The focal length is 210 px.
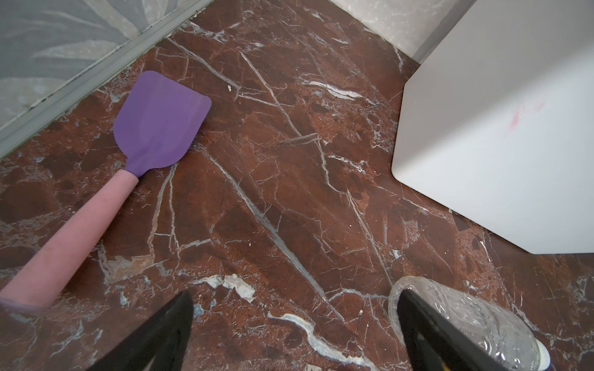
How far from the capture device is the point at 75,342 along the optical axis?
5.92 inches

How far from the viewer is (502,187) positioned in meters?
0.225

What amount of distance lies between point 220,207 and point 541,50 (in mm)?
287

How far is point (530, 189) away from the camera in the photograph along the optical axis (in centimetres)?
21.2

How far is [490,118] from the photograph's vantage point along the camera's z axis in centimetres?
17.6

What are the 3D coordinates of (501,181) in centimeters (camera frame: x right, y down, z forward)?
(21.6, -0.3, 21.9)

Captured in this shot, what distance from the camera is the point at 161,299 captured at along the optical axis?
17.3 cm

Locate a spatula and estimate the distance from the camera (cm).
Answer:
(157, 125), 20.5 cm

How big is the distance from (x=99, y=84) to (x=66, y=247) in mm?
167

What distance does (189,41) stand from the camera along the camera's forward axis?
0.270 m

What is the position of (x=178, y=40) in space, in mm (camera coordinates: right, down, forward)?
(-149, -172, 265)

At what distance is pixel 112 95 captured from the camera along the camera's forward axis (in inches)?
8.56

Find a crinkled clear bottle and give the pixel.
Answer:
[466,316]

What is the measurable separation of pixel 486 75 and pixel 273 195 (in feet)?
0.758

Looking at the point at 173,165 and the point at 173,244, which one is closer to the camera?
the point at 173,244

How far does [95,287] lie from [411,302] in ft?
0.728

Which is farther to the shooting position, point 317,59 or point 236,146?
point 317,59

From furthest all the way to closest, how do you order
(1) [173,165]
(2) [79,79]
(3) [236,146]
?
(2) [79,79] → (3) [236,146] → (1) [173,165]

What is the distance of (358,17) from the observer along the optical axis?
1.405 feet
